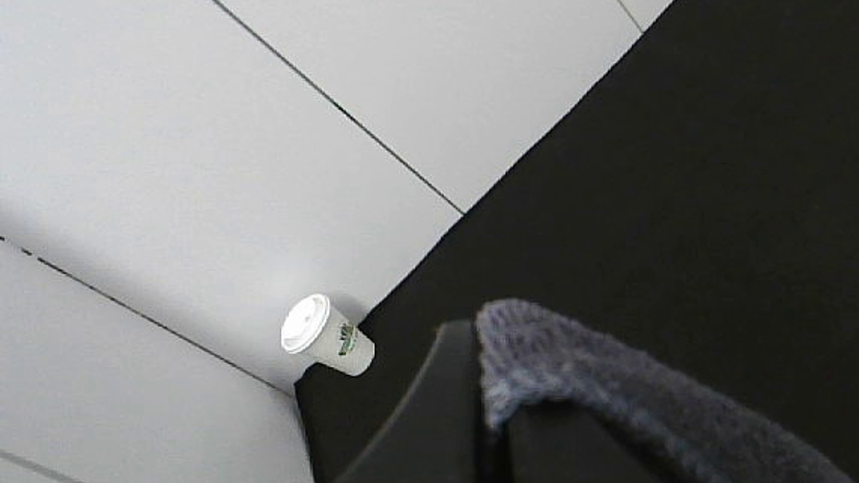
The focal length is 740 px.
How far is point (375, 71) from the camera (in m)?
1.03
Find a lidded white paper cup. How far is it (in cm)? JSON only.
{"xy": [319, 334], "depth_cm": 104.5}
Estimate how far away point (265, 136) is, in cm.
100.9
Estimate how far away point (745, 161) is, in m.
0.87
